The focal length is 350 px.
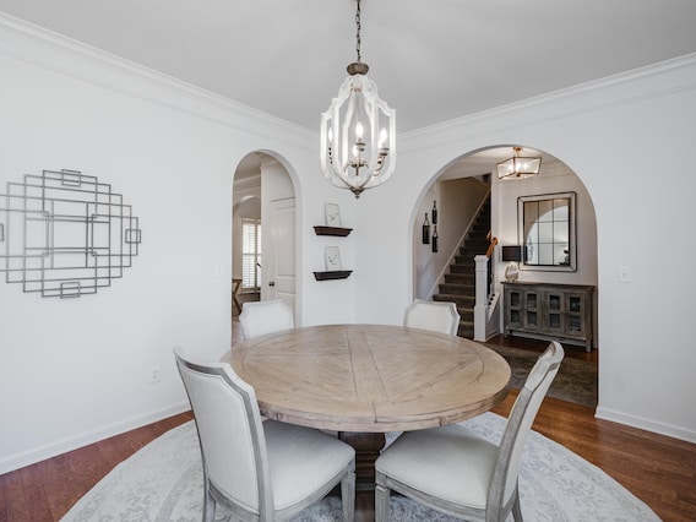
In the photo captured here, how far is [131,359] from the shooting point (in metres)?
2.59

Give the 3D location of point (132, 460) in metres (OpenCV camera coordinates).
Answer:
(-1.30, 1.21, 2.15)

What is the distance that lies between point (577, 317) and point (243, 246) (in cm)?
693

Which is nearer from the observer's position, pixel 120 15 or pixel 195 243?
pixel 120 15

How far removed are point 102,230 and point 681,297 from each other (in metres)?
4.07

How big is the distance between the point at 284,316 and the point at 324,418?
5.10 ft

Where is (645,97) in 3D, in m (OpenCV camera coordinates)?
(2.20, -1.21, 2.62)

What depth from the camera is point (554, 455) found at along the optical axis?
2249 mm

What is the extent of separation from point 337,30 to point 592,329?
5.05 metres

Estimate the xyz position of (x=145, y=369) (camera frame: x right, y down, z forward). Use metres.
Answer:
(-1.52, 0.81, 2.65)

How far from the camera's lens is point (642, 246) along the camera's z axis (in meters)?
2.64

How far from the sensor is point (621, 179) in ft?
8.94

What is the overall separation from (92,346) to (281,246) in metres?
2.28

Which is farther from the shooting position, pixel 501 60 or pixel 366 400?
pixel 501 60

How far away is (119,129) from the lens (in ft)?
8.31

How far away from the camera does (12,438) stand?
6.89 ft

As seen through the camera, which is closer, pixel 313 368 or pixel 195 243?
pixel 313 368

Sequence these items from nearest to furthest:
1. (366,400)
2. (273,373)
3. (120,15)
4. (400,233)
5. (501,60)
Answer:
(366,400)
(273,373)
(120,15)
(501,60)
(400,233)

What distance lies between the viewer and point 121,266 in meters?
2.53

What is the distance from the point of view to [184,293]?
9.50 ft

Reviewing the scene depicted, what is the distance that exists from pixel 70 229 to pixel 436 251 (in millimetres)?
5362

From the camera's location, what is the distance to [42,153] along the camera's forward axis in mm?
2208

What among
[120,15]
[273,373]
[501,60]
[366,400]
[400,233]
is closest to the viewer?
[366,400]
